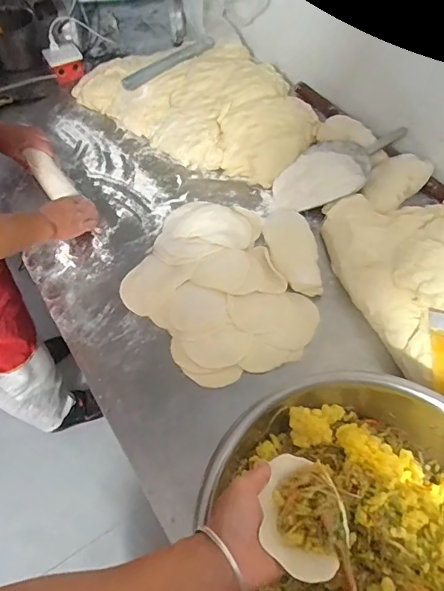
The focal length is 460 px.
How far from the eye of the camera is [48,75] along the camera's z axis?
1.23 m

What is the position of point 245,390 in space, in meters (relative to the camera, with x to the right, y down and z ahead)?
(0.038, 0.152, 0.730)

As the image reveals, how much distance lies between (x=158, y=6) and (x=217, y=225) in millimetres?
1075

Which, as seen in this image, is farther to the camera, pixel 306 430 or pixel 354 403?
pixel 354 403

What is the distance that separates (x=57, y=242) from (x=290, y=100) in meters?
0.62

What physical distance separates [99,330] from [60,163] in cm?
45.4

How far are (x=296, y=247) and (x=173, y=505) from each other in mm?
501

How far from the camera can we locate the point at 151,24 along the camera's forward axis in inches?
57.77

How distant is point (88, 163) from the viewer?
104.3cm

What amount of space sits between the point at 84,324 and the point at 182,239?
0.816 feet

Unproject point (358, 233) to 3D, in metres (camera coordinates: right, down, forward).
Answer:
(0.241, -0.109, 0.806)

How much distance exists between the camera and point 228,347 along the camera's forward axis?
0.75m

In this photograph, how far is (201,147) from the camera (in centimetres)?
100.7

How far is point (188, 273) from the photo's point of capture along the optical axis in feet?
2.71

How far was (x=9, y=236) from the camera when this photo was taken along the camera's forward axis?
2.265ft

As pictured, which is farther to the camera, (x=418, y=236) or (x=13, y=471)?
(x=13, y=471)

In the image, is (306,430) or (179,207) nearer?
(306,430)

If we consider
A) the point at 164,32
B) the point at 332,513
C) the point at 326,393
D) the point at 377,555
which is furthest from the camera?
the point at 164,32

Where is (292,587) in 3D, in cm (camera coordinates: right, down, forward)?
(8.6, 35.6, 55.5)

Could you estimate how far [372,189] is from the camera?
93.8 cm

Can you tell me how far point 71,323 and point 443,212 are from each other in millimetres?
668

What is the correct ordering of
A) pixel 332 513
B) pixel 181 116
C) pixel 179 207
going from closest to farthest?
pixel 332 513 < pixel 179 207 < pixel 181 116

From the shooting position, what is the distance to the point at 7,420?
1.64m
